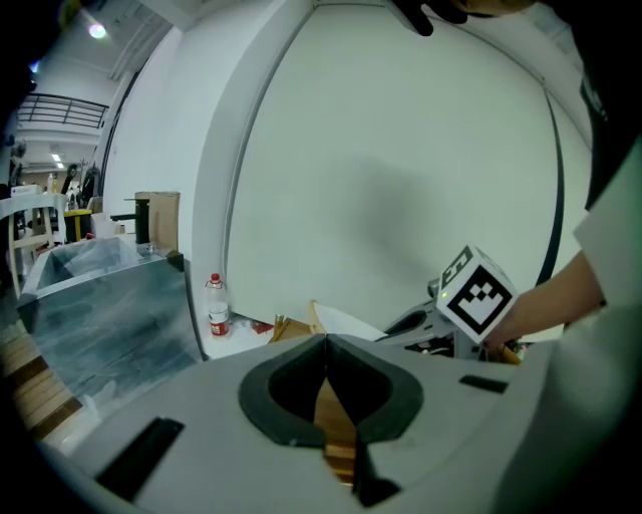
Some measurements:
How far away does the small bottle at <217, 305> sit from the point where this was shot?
It's 20.9 in away.
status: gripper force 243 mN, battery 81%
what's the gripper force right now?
the gripper force is 243 mN.
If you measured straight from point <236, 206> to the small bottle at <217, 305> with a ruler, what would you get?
I'd say 16.3 in.
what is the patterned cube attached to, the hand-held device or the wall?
the hand-held device
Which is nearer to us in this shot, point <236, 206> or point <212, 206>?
point <212, 206>
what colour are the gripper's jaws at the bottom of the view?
black
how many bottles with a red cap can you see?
there's one bottle with a red cap.
